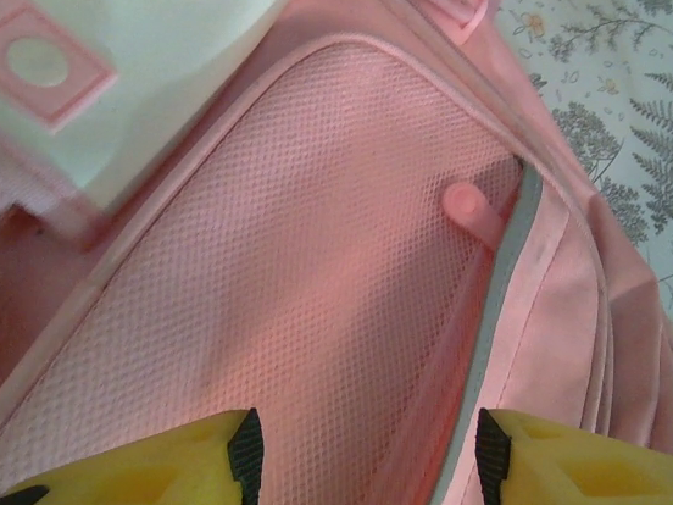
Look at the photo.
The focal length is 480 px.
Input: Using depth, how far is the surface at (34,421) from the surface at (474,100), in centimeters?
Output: 16.3 centimeters.
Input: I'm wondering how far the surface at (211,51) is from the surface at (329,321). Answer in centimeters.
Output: 8.5 centimeters.
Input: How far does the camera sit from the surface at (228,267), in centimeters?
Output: 12.4 centimeters.
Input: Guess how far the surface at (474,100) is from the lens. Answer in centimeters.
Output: 17.3 centimeters.
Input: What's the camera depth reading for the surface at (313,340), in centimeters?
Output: 13.0 centimeters.
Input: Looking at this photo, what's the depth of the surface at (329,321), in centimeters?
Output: 13.3 centimeters.
